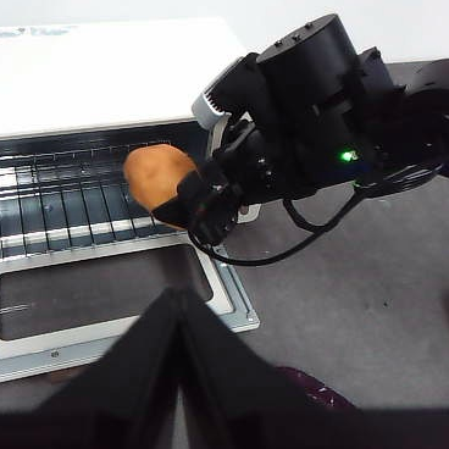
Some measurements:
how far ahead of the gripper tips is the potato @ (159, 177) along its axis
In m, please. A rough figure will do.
0.38m

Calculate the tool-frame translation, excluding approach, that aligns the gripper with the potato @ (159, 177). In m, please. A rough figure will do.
left by 0.02m, down by 0.10m

